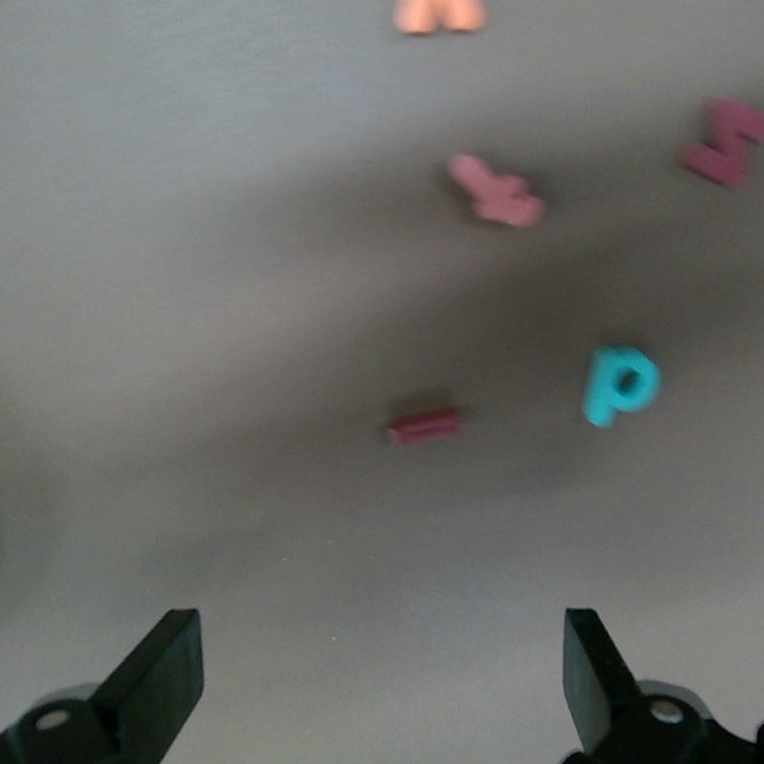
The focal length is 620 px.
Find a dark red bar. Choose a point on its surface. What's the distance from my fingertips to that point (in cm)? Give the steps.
Where the fingertips would meet: pixel (384, 622), depth ~ 16.4 cm
Dark red bar: pixel (441, 422), depth ~ 24.9 cm
Forward = object depth - fingertip depth = 24.9 - 16.4 = 8.5 cm
Right of the fingertips ~ 1.8 cm
Down from the fingertips ~ -4.9 cm
Straight-line distance = sqrt(forward**2 + right**2 + down**2) = sqrt(8.5**2 + 1.8**2 + (-4.9)**2) = 10.0 cm
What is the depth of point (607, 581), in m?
0.300
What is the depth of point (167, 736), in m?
0.130
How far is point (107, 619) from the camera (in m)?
0.281
